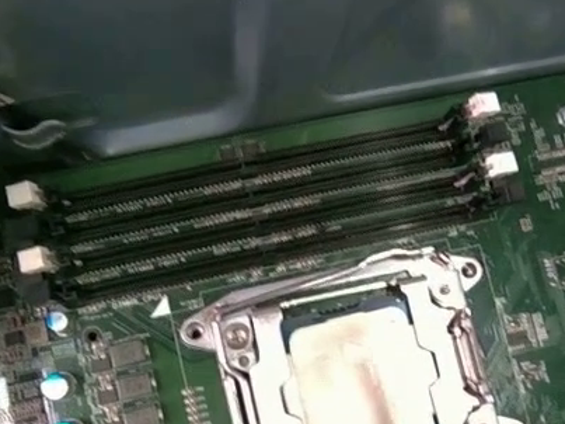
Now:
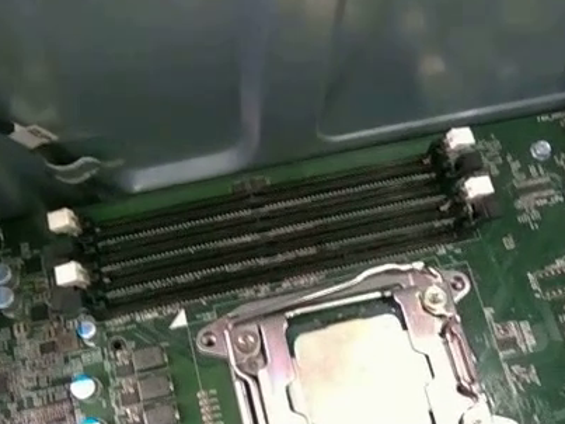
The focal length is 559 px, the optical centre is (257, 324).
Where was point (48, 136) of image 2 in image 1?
[2, 99]
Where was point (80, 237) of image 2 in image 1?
[46, 214]
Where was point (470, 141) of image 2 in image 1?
[495, 108]
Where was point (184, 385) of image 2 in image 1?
[167, 381]
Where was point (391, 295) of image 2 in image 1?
[397, 285]
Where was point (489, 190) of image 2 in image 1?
[513, 168]
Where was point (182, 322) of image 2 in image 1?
[165, 310]
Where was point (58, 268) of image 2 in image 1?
[21, 254]
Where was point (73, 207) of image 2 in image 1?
[37, 175]
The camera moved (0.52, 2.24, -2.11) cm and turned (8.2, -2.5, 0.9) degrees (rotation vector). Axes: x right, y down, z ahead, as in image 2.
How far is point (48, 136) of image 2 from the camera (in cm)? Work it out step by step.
Match in image 1: (2, 99)
Lens distortion: small
With the camera's turn undone = (2, 99) rotated by (-8.2, 2.5, -0.9) degrees = (39, 194)
Disparity in y = 194 - 136 = 58 px
Pixels from centre = 194 - 324 = -130 px
Depth = (focal length · move down - pixels from centre · move ahead) / disparity = (559 · 2.24 - (-130) · (-2.11)) / 58 = (1252.16 - 274.3) / 58 = 977.86 / 58 = 16.9 cm
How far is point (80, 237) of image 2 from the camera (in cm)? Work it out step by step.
Match in image 1: (46, 214)
Lens distortion: small
With the camera's turn undone = (46, 214) rotated by (-8.2, 2.5, -0.9) degrees = (76, 299)
Disparity in y = 299 - 237 = 62 px
Pixels from centre = 299 - 324 = -25 px
Depth = (focal length · move down - pixels from centre · move ahead) / disparity = (559 · 2.24 - (-25) · (-2.11)) / 62 = (1252.16 - 52.75) / 62 = 1199.41 / 62 = 19.3 cm
